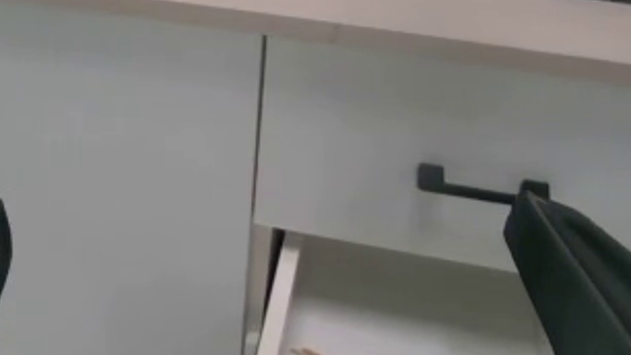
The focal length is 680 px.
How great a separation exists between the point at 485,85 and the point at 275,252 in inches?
12.44

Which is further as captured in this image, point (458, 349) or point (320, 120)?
point (458, 349)

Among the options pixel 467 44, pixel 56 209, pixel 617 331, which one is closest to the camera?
pixel 617 331

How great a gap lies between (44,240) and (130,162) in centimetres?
19.4

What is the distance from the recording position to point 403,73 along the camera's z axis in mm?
532

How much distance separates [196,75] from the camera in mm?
555

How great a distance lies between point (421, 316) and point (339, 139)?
34.4cm

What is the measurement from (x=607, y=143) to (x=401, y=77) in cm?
16.3

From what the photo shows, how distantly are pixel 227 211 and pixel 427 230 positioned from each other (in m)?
0.19

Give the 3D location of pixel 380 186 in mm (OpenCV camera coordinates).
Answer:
(54, 9, 621)

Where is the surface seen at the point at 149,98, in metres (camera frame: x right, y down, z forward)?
(-0.142, -0.068, 0.577)

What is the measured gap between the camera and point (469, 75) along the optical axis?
1.729 feet

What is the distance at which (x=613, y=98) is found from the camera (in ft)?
1.73

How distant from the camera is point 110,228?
0.71 m

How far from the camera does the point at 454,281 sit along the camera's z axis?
0.89 metres

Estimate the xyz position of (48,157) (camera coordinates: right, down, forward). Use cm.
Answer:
(-26.2, -2.1, 64.6)

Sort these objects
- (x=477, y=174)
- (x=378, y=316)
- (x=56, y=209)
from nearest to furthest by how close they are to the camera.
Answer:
(x=477, y=174)
(x=56, y=209)
(x=378, y=316)

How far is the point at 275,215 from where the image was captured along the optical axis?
66.3cm

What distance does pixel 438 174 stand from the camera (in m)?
0.59

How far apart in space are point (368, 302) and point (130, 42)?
455 millimetres

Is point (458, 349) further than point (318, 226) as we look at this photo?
Yes

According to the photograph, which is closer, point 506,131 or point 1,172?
point 506,131

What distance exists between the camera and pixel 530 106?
540 mm
